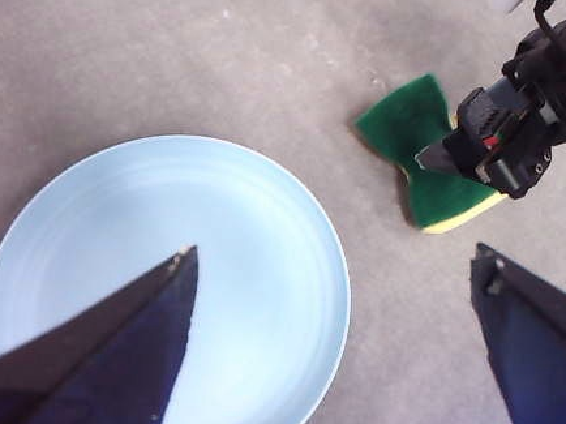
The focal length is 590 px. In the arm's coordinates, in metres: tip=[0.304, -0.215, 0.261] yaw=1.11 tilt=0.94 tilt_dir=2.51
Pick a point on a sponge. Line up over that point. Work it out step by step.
Sponge: at (408, 119)
Spot straight below the gripper: (242, 421)
Gap right in the image ≈ 0.106 m
Gap up in the image ≈ 0.205 m
Image right, in the arm's axes = (cos(yaw), sin(yaw)) = (cos(1.11), sin(1.11)) = (0.445, 0.896)
Image up, in the arm's axes = (-sin(yaw), cos(yaw)) = (-0.896, 0.445)
Move = gap right * image right + gap up * image up = 0.106 * (0.445, 0.896) + 0.205 * (-0.896, 0.445) = (-0.137, 0.186) m
New position = tip + move = (0.304, -0.215) + (-0.137, 0.186) = (0.167, -0.029) m
Distance to move = sqrt((-0.137)^2 + 0.186^2) = 0.231 m
Lined up to begin with (within 0.02 m)? 0.231 >= 0.02, so no
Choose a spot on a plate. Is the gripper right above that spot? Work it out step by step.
Plate: at (148, 197)
Spot straight below the gripper: (242, 421)
Gap right in the image ≈ -0.072 m
Gap up in the image ≈ 0.129 m
Image right, in the arm's axes = (cos(yaw), sin(yaw)) = (cos(1.11), sin(1.11)) = (0.445, 0.896)
Image up, in the arm's axes = (-sin(yaw), cos(yaw)) = (-0.896, 0.445)
Move = gap right * image right + gap up * image up = -0.072 * (0.445, 0.896) + 0.129 * (-0.896, 0.445) = (-0.148, -0.007) m
New position = tip + move = (0.304, -0.215) + (-0.148, -0.007) = (0.156, -0.222) m
Distance to move = sqrt((-0.148)^2 + (-0.007)^2) = 0.148 m
Lined up (within 0.02 m)? 0.148 >= 0.02, so no
